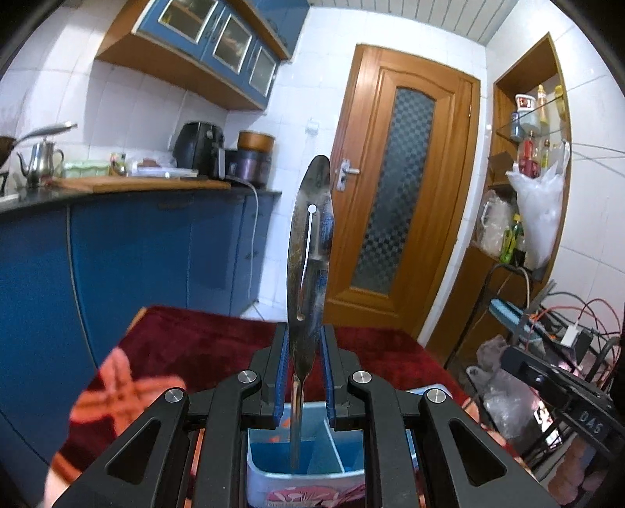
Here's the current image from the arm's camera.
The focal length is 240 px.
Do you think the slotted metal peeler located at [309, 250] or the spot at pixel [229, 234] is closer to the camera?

The slotted metal peeler located at [309, 250] is nearer the lens.

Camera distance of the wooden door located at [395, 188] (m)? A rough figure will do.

Looks like 1.26 m.

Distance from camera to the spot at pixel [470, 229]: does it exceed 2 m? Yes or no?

No

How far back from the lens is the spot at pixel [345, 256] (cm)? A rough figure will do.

Estimated at 141 cm.

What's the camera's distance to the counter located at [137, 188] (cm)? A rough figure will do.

That's 45 cm.

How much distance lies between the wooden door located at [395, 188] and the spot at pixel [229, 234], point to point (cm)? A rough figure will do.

Looks like 93 cm.

